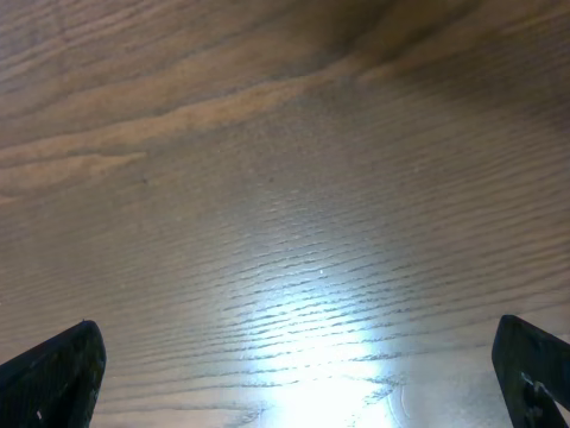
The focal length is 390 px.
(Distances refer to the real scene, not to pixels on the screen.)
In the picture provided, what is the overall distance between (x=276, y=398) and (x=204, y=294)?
82 millimetres

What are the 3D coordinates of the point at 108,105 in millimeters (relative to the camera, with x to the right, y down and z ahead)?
(-112, -69, 245)

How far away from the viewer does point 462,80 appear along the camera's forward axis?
0.201m

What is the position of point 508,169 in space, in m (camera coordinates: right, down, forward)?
(0.120, -0.024, 0.202)

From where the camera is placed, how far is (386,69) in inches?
8.20

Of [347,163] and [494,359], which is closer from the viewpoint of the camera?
[494,359]

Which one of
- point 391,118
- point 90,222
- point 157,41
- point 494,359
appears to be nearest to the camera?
point 494,359

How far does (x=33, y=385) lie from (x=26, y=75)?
25.5 centimetres

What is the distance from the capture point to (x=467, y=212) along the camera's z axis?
0.688 ft

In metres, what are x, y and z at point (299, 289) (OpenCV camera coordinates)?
(0.009, 0.046, 0.236)

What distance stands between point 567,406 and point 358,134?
0.545 ft

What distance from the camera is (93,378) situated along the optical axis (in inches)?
3.56

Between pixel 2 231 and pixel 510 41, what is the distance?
342 millimetres

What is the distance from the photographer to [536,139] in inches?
7.78

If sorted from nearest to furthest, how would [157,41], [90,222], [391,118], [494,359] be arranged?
[494,359]
[391,118]
[157,41]
[90,222]

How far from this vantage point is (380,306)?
227 millimetres

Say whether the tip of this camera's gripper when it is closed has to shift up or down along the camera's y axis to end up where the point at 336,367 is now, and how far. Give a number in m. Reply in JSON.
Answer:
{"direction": "down", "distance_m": 0.061}

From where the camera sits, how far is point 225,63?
0.742ft

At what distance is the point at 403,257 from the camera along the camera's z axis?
0.220 m

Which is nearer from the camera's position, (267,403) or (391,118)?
(391,118)

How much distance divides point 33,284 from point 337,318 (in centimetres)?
21.6

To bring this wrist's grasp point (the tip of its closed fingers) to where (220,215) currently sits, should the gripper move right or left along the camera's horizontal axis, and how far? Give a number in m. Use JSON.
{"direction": "left", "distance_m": 0.041}

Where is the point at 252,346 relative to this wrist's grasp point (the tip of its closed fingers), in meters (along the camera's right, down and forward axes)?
(-0.022, 0.051, 0.153)

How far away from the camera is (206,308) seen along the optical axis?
0.824 ft

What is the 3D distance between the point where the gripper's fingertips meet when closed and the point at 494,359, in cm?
5.2

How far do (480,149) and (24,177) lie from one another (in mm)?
291

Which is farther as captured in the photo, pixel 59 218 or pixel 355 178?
pixel 59 218
